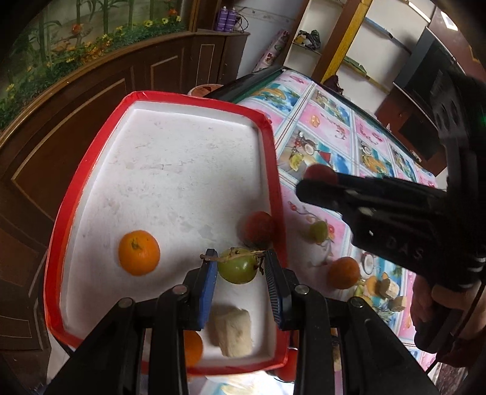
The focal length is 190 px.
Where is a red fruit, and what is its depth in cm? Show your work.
Pixel: (259, 225)
Opposite edges: (241, 230), (274, 230)
Size in pixels = 274 − 241 = 33 px
Physical size ≈ 2.9 cm
Depth = focal length × physical size ÷ size in pixels = 190 × 2.9 ÷ 33 = 16.7 cm
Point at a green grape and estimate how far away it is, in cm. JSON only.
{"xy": [237, 269], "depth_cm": 10.7}
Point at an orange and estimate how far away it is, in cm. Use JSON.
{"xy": [139, 252], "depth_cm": 11.4}
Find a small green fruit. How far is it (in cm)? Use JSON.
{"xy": [318, 231], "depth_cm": 18.4}
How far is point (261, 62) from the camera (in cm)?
114.0
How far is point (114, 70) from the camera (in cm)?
49.8
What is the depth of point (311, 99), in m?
0.382
